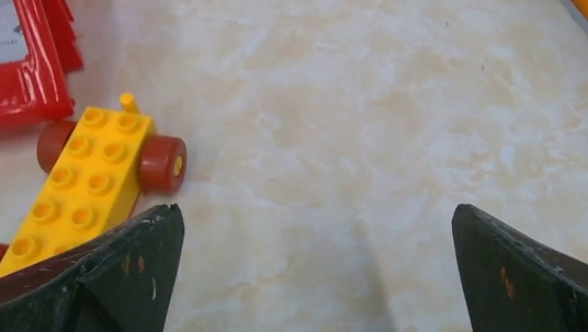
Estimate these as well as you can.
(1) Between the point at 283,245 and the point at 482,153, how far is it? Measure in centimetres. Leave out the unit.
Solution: 11.8
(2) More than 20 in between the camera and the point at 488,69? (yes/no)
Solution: No
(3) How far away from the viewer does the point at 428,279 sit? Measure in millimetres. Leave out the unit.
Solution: 212
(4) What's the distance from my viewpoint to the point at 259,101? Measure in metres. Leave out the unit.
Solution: 0.266
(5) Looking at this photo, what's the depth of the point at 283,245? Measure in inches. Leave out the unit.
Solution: 8.7
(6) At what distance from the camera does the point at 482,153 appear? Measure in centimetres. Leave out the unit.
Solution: 24.9
